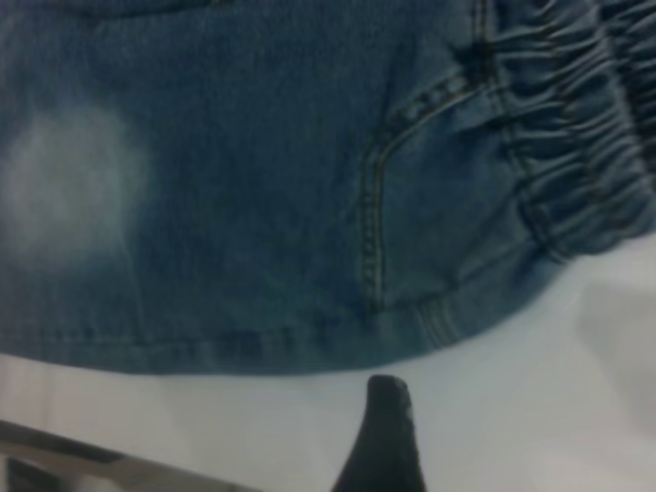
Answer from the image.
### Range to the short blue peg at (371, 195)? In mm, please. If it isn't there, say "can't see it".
can't see it

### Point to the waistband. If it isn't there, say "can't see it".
(573, 154)

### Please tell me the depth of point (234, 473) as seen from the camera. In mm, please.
341 mm

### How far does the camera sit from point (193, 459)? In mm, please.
357 mm

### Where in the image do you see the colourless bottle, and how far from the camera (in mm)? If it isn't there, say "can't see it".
can't see it

